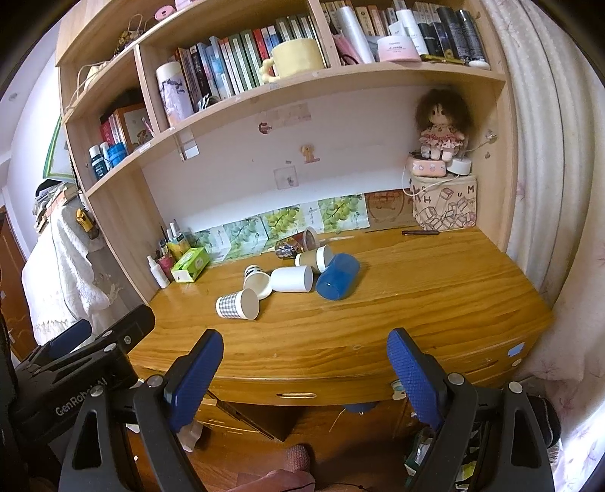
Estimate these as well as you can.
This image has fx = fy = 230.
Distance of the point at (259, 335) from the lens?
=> 46.8 cm
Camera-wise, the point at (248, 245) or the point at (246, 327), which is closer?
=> The point at (246, 327)
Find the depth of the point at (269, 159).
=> 67.7 cm
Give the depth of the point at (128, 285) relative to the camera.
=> 68.2 cm
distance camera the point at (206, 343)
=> 9.5 cm
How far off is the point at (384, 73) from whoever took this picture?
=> 31.1 cm
